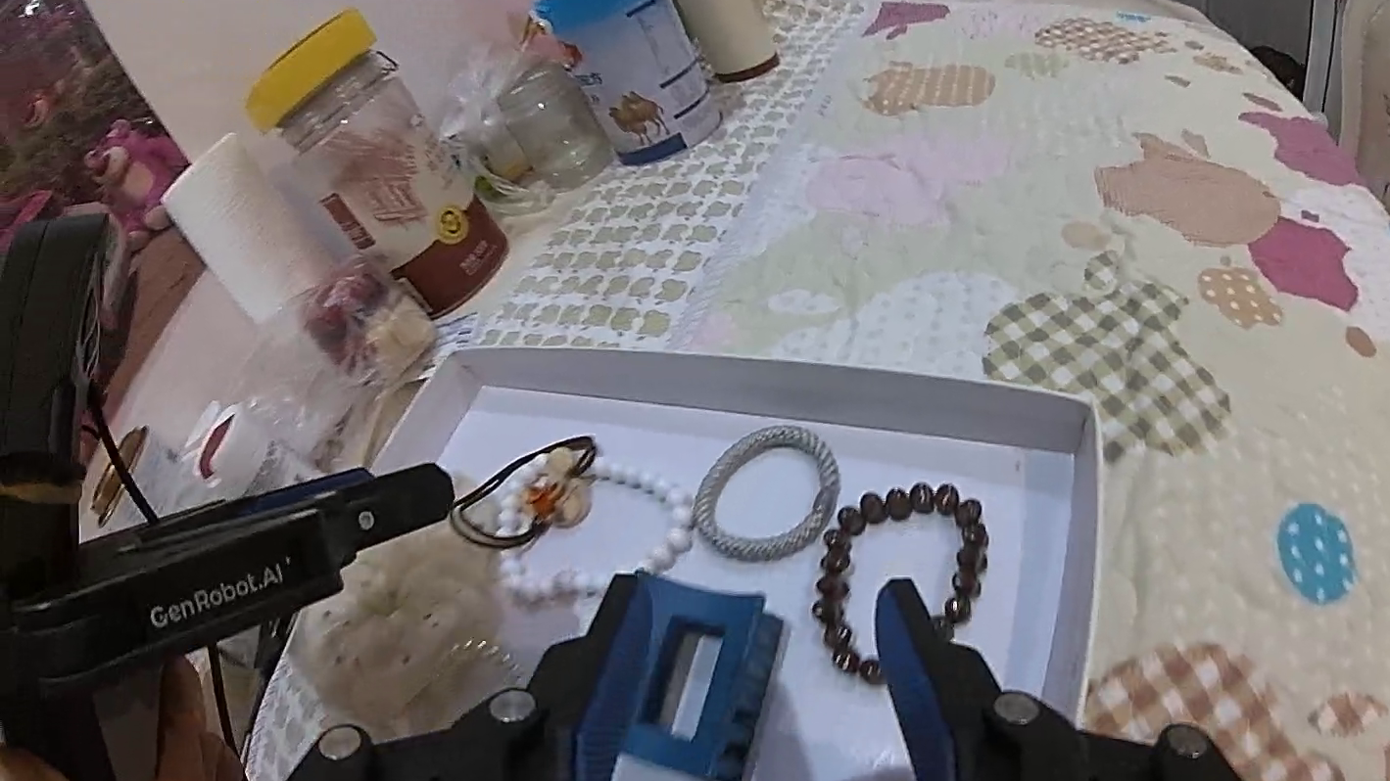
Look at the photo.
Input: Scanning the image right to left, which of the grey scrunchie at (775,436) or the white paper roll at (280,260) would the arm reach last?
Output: the white paper roll
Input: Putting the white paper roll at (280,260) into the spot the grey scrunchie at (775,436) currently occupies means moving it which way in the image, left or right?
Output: right
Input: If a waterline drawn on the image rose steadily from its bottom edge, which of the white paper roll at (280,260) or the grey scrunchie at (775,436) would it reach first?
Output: the grey scrunchie
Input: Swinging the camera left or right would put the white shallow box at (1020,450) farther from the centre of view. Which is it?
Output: left
